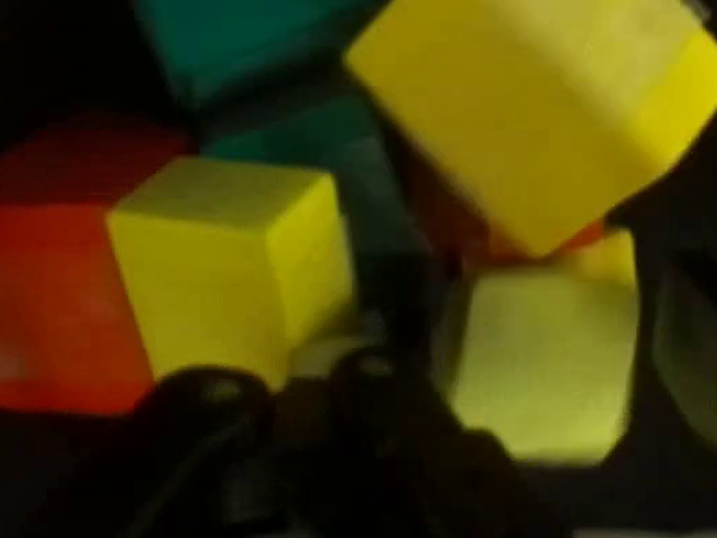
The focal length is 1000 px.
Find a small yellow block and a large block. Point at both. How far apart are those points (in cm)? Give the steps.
Small yellow block: pixel (226, 232), depth ≈ 12.6 cm
Large block: pixel (12, 223), depth ≈ 13.8 cm
Difference in the image plane ≈ 3.1 cm
Depth difference = 13.8 − 12.6 = 1.2 cm
Total distance = √(difference in the image plane² + depth difference²) = √(3.1² + 1.2²) = 3.3 cm
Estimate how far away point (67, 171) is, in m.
0.147
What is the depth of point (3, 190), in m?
0.143
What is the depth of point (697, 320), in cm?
16.0
